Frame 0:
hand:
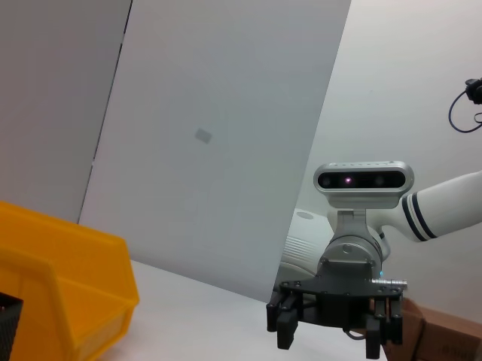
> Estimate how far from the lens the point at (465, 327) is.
around 245 centimeters
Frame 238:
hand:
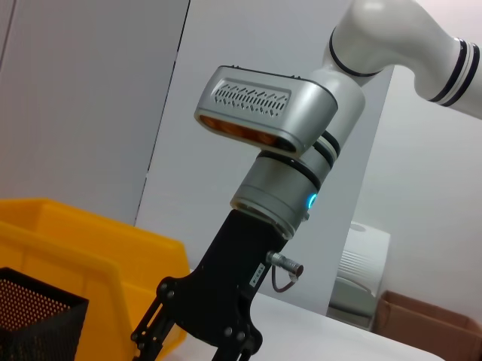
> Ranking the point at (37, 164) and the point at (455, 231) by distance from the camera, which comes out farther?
the point at (455, 231)
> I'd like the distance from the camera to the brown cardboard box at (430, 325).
around 229 centimeters
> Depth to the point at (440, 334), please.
around 228 centimeters
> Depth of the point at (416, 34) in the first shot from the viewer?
around 252 centimeters
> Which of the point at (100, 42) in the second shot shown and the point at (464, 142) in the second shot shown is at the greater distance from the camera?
the point at (464, 142) in the second shot shown
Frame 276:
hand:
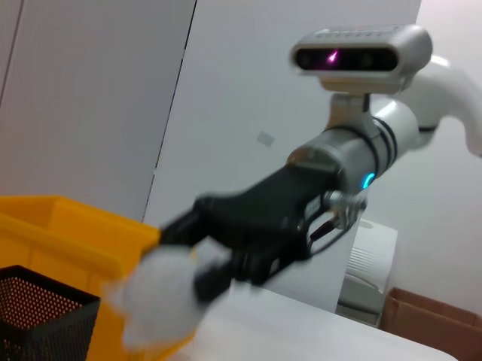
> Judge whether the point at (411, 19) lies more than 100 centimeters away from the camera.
nope
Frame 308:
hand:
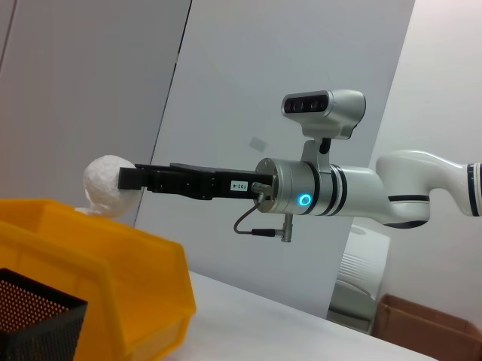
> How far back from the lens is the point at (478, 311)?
around 247 centimeters
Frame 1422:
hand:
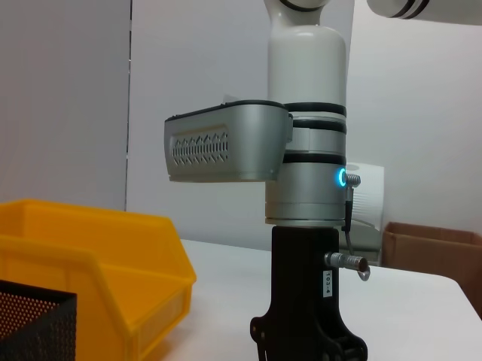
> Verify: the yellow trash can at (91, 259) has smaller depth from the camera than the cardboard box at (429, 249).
yep
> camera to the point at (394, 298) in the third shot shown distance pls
around 250 centimeters
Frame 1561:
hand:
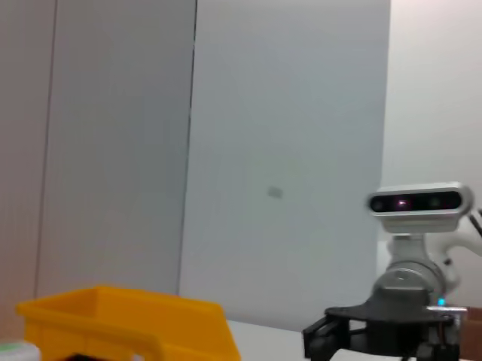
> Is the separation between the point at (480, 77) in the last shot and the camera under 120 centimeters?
nope
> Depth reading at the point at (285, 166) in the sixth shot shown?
around 93 centimeters
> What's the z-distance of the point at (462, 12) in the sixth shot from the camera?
around 249 centimeters
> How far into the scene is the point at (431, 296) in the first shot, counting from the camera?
around 263 centimeters
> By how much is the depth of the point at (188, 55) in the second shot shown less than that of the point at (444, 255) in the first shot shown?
172 centimeters
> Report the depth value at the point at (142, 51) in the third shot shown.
around 75 centimeters
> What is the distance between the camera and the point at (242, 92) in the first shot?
around 86 centimeters
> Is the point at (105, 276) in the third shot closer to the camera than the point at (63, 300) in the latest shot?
yep
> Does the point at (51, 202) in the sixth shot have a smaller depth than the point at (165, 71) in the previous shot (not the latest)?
yep
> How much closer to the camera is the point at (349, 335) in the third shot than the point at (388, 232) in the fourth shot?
189 centimeters
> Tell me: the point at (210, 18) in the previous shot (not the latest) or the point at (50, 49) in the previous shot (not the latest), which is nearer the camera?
the point at (50, 49) in the previous shot (not the latest)
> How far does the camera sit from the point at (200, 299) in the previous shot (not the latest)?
around 58 centimeters
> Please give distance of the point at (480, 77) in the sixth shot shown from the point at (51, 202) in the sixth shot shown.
around 248 centimeters
